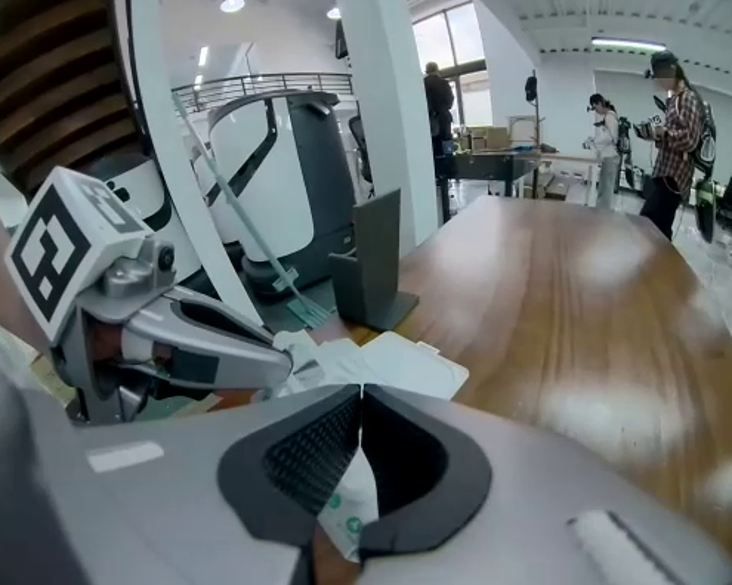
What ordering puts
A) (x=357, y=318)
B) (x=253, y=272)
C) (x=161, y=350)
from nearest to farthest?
(x=161, y=350) → (x=357, y=318) → (x=253, y=272)

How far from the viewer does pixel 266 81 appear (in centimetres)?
429.7

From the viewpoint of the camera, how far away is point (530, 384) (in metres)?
0.181

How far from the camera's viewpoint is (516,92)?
3211 mm

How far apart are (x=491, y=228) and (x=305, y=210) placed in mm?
888

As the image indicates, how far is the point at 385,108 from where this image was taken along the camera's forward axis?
752 mm

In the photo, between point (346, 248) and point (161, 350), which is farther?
point (346, 248)

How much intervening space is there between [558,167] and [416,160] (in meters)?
5.113

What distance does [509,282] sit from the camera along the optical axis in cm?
30.9

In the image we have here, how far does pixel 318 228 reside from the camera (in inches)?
44.77

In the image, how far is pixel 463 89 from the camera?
13.412ft

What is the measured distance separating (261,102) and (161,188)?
32.29 inches

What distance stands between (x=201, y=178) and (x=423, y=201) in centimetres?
163.0

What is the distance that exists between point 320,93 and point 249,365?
4.307 ft

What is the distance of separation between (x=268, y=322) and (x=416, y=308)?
3.198 ft

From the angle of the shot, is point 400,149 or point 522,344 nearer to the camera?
point 522,344

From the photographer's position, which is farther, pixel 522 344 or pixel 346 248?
pixel 346 248

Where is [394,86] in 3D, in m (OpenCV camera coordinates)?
(0.115, -0.806, 0.665)

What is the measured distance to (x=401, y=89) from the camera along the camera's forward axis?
2.226ft

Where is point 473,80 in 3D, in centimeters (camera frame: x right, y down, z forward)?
(270.6, -514.6, 377.4)

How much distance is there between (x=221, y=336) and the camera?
123 mm

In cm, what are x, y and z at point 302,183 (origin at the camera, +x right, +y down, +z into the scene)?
(-31.7, -53.9, 100.6)

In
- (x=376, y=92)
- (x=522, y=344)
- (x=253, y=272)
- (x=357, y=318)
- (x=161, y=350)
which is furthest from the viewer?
(x=253, y=272)
